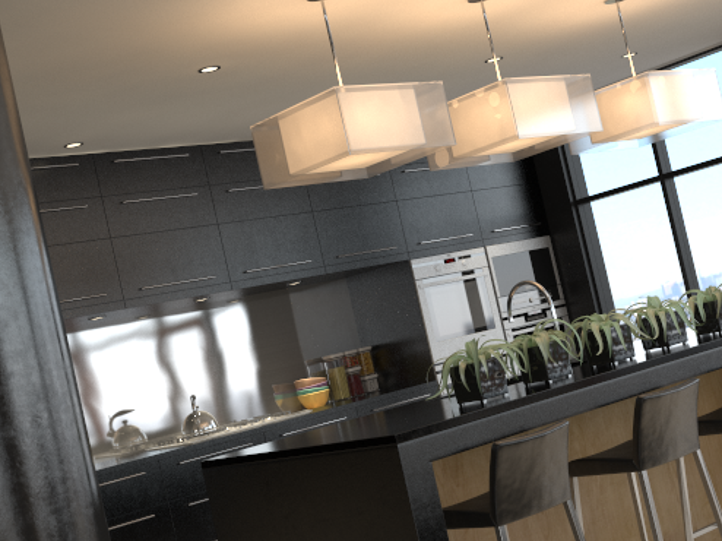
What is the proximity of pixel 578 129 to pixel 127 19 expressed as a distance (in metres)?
1.92

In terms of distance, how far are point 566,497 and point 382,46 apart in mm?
2572

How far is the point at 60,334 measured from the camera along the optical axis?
3582 mm

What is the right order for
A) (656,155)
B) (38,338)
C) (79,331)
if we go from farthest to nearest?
(656,155)
(79,331)
(38,338)

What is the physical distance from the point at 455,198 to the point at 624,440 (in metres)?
3.47

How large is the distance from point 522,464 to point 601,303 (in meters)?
5.09

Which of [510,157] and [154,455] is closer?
[510,157]

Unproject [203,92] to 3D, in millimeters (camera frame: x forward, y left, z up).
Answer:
(6322, 764, 865)

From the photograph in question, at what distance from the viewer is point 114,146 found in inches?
283

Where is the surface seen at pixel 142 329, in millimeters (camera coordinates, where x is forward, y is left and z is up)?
(7966, 1340, -364)

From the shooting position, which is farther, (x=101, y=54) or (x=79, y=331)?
(x=79, y=331)

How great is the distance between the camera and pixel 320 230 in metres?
8.09

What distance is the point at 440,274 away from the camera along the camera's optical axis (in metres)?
8.67

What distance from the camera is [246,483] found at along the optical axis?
4800 mm

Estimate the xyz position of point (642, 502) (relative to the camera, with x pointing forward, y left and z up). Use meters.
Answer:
(5.70, -1.25, -1.03)

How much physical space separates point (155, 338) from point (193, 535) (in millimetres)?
1404

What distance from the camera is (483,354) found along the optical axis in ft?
15.5

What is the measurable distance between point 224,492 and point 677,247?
4.71 metres

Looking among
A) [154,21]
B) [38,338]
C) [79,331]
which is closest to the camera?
[38,338]

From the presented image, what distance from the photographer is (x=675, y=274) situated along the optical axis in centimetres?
878

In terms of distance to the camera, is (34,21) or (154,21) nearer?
(34,21)

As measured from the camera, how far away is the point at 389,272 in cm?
869

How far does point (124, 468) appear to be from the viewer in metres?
6.95
